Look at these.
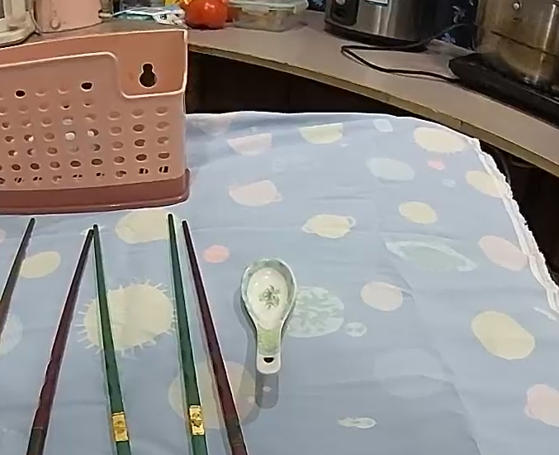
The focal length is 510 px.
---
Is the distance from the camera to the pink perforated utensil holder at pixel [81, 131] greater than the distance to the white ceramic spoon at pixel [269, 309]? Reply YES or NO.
YES
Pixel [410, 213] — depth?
45.3 cm
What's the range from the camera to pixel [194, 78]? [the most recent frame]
112.5 cm
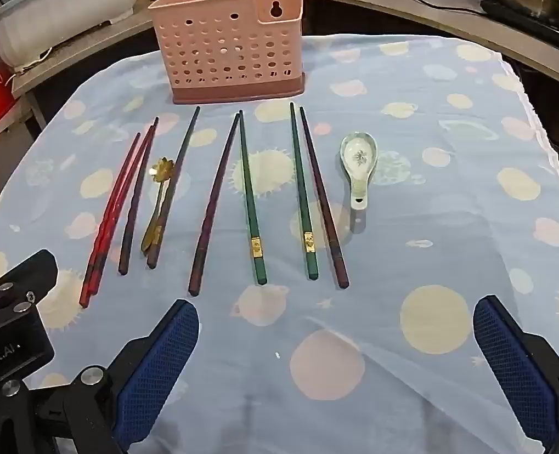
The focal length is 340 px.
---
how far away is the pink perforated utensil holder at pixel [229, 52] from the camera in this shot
37.1 cm
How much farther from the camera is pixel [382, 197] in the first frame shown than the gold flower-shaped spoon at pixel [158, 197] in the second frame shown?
14.0 cm
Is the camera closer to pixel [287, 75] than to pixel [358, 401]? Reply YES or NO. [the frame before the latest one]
NO
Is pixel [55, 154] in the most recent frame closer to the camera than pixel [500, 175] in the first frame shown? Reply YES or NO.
YES
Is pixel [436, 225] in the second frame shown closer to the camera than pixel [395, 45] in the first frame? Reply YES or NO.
YES
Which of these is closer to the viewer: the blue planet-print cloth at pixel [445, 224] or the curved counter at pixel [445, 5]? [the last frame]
The blue planet-print cloth
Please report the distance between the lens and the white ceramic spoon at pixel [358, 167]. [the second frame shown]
32.0 cm
